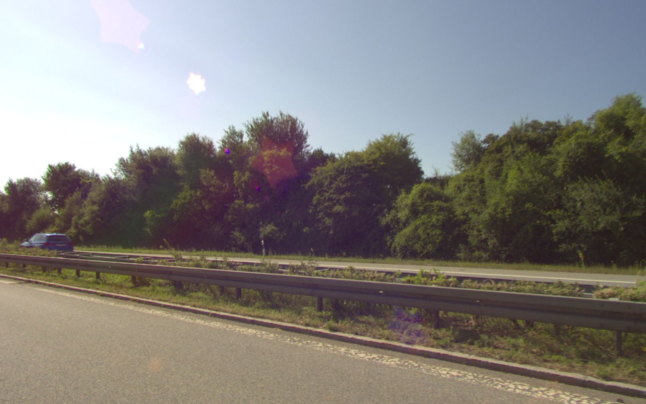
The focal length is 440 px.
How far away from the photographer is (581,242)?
17881 mm

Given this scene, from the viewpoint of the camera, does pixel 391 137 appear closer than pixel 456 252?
No

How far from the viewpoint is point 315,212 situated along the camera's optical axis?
2819 centimetres

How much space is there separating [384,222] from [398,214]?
868 mm

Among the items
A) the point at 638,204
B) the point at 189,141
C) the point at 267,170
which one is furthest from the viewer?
the point at 189,141

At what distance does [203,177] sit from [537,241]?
78.9 feet

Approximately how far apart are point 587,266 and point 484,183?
665 cm

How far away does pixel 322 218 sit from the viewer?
27.7m

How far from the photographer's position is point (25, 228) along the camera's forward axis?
61987mm

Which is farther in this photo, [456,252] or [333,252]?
[333,252]

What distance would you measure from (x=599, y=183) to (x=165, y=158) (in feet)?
114

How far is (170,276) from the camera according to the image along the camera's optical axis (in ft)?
29.8

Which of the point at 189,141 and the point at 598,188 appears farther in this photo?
the point at 189,141

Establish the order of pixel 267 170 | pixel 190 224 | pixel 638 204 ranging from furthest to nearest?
pixel 190 224 > pixel 267 170 > pixel 638 204

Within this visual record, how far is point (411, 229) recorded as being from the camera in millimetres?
22938

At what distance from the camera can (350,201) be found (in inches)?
1077

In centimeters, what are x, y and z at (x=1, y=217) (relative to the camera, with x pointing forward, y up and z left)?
(6760, -235, 5279)

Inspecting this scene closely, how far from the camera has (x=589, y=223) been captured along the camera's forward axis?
17.7 m

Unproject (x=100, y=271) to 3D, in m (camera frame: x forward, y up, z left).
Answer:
(10.98, -1.76, 5.86)

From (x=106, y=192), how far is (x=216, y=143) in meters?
16.9

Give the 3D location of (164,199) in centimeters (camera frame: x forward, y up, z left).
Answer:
(3971, 23, 1482)

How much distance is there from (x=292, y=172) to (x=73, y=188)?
4129cm

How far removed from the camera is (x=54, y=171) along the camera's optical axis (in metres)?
59.3
